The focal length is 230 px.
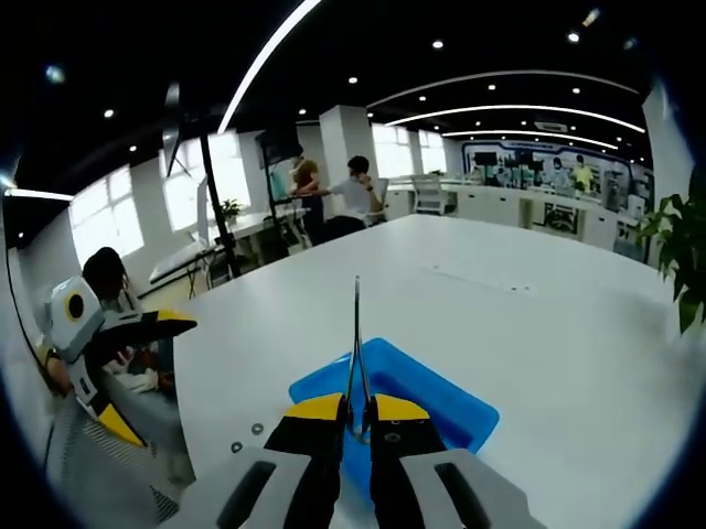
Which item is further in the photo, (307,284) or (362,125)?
(362,125)

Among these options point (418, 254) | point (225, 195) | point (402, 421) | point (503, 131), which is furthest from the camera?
point (503, 131)

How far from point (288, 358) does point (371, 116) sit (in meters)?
5.575

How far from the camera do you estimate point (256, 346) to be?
0.357m

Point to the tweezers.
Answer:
[355, 330]

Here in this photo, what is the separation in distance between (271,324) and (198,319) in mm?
229

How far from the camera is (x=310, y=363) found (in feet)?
1.022

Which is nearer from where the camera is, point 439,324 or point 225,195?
point 439,324

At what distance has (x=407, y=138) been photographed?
5377mm

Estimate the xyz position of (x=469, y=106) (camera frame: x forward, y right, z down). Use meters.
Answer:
(3.317, 2.334, -3.638)

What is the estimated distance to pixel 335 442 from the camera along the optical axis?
0.063 meters

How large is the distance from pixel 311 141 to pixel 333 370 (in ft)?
16.615

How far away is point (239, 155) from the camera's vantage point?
3492 millimetres

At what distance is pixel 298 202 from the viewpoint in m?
2.308

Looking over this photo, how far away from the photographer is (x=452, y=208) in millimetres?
2697

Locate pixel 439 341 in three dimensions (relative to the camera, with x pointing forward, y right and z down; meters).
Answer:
(0.313, 0.121, 0.083)

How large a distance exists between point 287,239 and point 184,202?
248.5cm

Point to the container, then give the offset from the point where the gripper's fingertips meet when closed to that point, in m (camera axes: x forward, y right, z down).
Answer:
(442, 403), offset (0.068, 0.081, 0.055)

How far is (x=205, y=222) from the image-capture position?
652 millimetres
